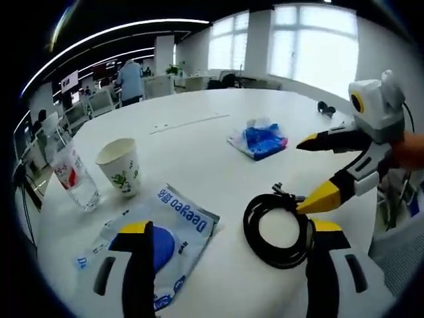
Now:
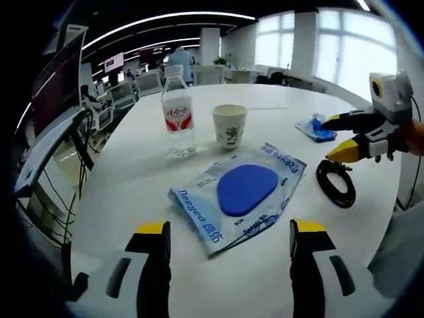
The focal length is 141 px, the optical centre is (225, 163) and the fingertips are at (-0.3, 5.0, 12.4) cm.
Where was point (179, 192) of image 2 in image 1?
[78, 260]
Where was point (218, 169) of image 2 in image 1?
[109, 232]
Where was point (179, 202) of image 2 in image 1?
[79, 273]
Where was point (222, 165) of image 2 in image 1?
[113, 225]
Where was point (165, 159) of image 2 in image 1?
[78, 214]
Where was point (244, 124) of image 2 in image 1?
[133, 165]
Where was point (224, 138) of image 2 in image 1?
[116, 186]
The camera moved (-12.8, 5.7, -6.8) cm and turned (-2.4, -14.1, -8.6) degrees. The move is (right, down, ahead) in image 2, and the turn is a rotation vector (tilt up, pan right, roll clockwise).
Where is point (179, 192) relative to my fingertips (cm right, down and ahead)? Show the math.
In image 1: (78, 260)
Lens distortion: too large to triangulate
Depth by eye: about 18.4 cm
Right of the camera: about -6.5 cm
Down from the camera: about 4.0 cm
From the fingertips = (right, down, depth) - fingertips = (-6.5, 4.0, 18.4) - (-0.3, 5.0, 12.4) = (-6.2, -1.0, 6.0) cm
Between the fingers? no
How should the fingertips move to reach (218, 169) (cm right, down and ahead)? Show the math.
In image 1: (109, 232)
Lens distortion: too large to triangulate
Depth by eye: about 23.6 cm
Right of the camera = (x - centre x) * depth / focal length = (218 - 225) * 23.6 / 141 = -1.2 cm
Down from the camera = (y - centre y) * depth / focal length = (169 - 163) * 23.6 / 141 = 1.0 cm
From the fingertips = (right, down, depth) - fingertips = (-1.2, 1.0, 23.6) - (-0.3, 5.0, 12.4) = (-0.9, -4.0, 11.2) cm
Between the fingers? no
